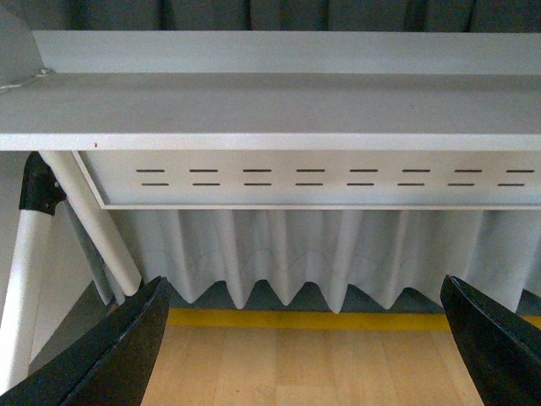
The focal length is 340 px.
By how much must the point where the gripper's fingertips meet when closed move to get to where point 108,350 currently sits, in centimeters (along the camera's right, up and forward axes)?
(-4.2, -0.8, -3.2)

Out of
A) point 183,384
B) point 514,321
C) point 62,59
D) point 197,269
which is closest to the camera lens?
point 514,321

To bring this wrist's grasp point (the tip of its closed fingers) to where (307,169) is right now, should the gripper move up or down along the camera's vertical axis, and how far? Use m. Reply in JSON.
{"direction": "up", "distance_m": 0.082}

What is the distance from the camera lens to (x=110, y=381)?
7.0cm

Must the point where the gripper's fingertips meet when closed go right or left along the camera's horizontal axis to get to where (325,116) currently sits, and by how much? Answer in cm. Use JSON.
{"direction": "right", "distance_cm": 5.8}

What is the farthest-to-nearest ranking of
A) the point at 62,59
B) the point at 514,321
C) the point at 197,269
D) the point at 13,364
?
the point at 197,269 > the point at 62,59 > the point at 13,364 > the point at 514,321

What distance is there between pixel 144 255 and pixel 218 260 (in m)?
0.16

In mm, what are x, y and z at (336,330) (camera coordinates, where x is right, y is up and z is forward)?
(155, -285, 783)

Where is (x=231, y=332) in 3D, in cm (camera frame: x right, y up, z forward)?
(-9.0, -28.9, 77.8)

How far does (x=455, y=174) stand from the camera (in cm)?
54.0

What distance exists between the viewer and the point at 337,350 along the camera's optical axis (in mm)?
735

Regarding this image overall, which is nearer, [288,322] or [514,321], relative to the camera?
[514,321]

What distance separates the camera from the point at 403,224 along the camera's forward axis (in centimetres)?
65.5

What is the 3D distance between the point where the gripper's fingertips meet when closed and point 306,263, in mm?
637

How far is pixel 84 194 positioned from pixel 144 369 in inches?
20.91

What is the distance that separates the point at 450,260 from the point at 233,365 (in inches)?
19.52

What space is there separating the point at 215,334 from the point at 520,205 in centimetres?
65.8

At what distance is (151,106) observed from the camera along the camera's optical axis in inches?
16.58

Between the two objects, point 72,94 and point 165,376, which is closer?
point 72,94

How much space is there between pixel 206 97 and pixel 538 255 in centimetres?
72.8

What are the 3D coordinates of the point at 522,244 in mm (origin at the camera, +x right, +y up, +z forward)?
(496, -73, 656)

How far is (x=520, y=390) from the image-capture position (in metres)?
0.07

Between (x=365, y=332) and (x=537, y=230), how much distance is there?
40.5 cm

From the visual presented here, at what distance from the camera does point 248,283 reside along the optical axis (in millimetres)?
748

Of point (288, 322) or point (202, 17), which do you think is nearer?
point (202, 17)

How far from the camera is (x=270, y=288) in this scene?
0.81m

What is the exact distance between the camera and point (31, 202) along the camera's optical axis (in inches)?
19.08
